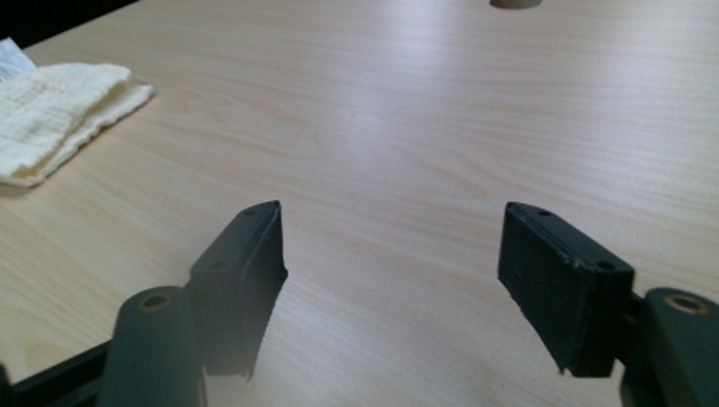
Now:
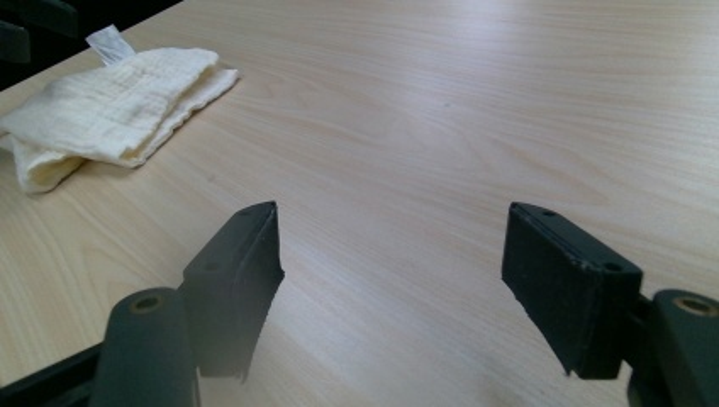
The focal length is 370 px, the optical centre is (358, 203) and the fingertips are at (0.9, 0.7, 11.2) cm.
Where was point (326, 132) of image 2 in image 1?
[239, 144]
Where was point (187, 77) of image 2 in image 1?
[94, 92]
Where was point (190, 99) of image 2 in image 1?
[99, 115]
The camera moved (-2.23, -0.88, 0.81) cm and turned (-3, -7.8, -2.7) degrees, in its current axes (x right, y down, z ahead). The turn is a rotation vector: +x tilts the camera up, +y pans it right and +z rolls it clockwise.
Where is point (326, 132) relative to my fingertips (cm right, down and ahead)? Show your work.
Match in image 1: (239, 144)
Lens distortion: small
Without the rotation = (239, 144) rotated by (3, 7.8, 2.7) degrees = (295, 122)
Parallax in x = 295 − 326 = -31 px
Pixels from centre = 295 − 358 = -63 px
Depth = (focal length × move right − pixels from centre × move ahead) / parallax = (370 × (-2.23) − (-63) × 0.81) / (-31) = (-825.1 − (-51.03)) / (-31) = -774.07 / (-31) = 25.0 cm
Right of the camera = (x − centre x) × depth / focal length = (326 − 358) × 25.0 / 370 = -2.2 cm
Down from the camera = (y − centre y) × depth / focal length = (132 − 203) × 25.0 / 370 = -4.8 cm
From the fingertips = (right, down, depth) − fingertips = (-2.2, -4.8, 25.0) − (0.9, 0.7, 11.2) = (-3.1, -5.5, 13.8) cm
Would closing now pinch that exact spot? no
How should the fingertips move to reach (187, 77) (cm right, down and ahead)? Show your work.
Match in image 1: (94, 92)
Lens distortion: small
Without the rotation = (94, 92) rotated by (3, 7.8, 2.7) degrees = (165, 70)
Parallax in x = 165 − 187 = -22 px
Pixels from centre = 165 − 358 = -193 px
Depth = (focal length × move right − pixels from centre × move ahead) / parallax = (370 × (-2.23) − (-193) × 0.81) / (-22) = (-825.1 − (-156.33)) / (-22) = -668.77 / (-22) = 30.4 cm
Right of the camera ≈ -14.2 cm
Down from the camera ≈ -10.4 cm
From the fingertips = (right, down, depth) − fingertips = (-14.2, -10.4, 30.4) − (0.9, 0.7, 11.2) = (-15.1, -11.1, 19.2) cm
Would closing now pinch that exact spot? no
